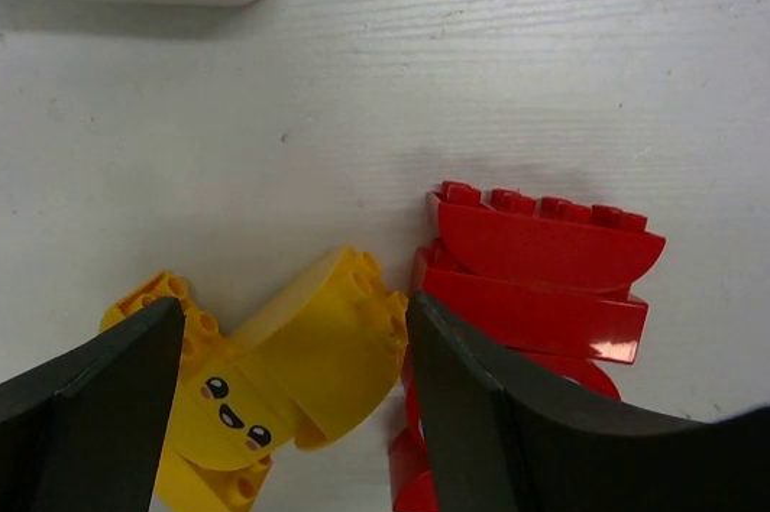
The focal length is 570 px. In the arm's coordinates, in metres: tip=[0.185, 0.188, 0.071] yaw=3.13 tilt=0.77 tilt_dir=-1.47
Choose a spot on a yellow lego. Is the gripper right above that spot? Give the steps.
Yellow lego: pixel (306, 369)
Going straight down, the gripper lands at: (296, 301)
Error right in the picture ~ 0.002 m
Error up in the picture ~ -0.019 m
Picture right, in the arm's axes = (cos(yaw), sin(yaw)) = (cos(3.13), sin(3.13)) = (-1.000, 0.012)
Picture up, in the arm's axes = (-sin(yaw), cos(yaw)) = (-0.012, -1.000)
Move = error right * picture right + error up * picture up = 0.002 * (-1.000, 0.012) + (-0.019) * (-0.012, -1.000) = (-0.002, 0.019) m
Goal = tip + move = (0.185, 0.188) + (-0.002, 0.019) = (0.183, 0.207) m
Distance to move = sqrt((-0.002)**2 + 0.019**2) = 0.019 m
Lined up (within 0.02 m)? 0.019 < 0.02, so yes
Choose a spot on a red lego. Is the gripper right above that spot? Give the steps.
Red lego: pixel (557, 243)
Going straight down, the gripper lands at: (296, 301)
Error right in the picture ~ 0.072 m
Error up in the picture ~ 0.014 m
Picture right, in the arm's axes = (cos(yaw), sin(yaw)) = (cos(3.13), sin(3.13)) = (-1.000, 0.012)
Picture up, in the arm's axes = (-sin(yaw), cos(yaw)) = (-0.012, -1.000)
Move = error right * picture right + error up * picture up = 0.072 * (-1.000, 0.012) + 0.014 * (-0.012, -1.000) = (-0.072, -0.013) m
Goal = tip + move = (0.185, 0.188) + (-0.072, -0.013) = (0.113, 0.175) m
Distance to move = sqrt((-0.072)**2 + (-0.013)**2) = 0.073 m
Lined up (within 0.02 m)? 0.073 >= 0.02, so no
